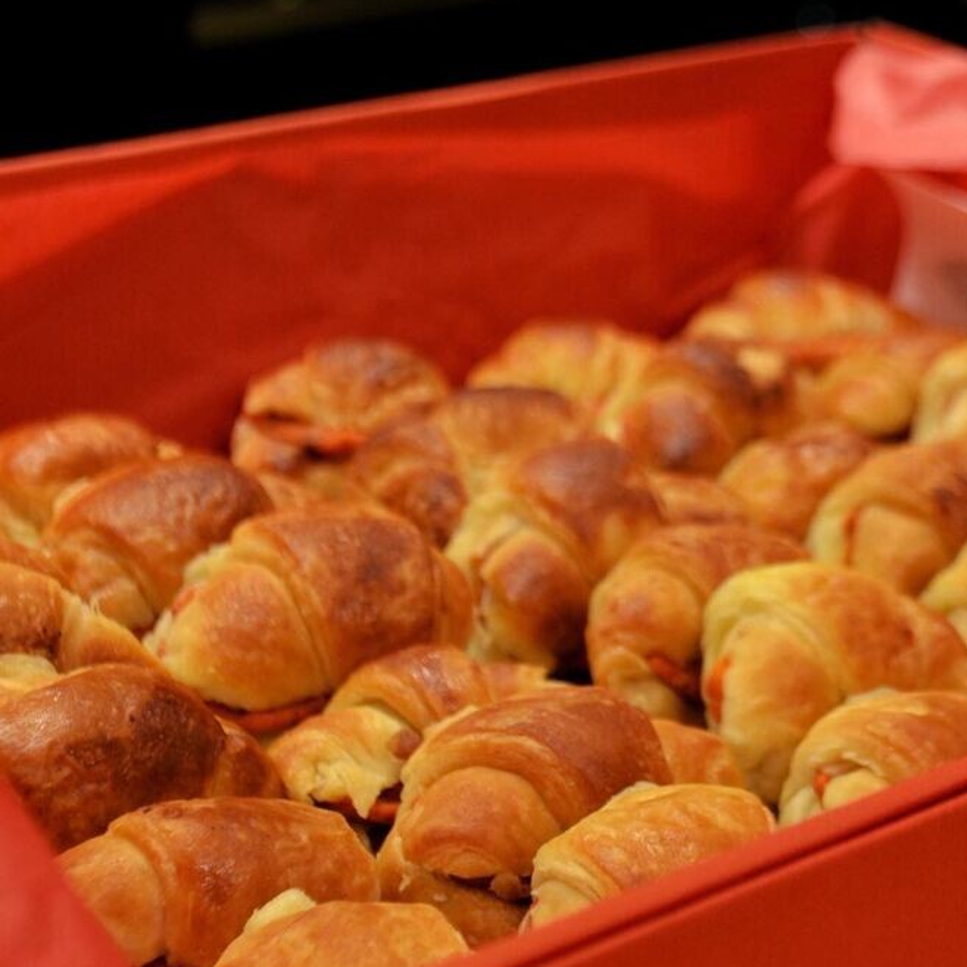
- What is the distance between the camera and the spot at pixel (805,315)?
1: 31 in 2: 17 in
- 1
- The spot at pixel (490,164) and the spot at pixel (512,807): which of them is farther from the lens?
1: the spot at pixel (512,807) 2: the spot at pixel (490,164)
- 2
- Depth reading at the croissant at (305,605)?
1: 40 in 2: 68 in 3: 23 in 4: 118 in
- 3
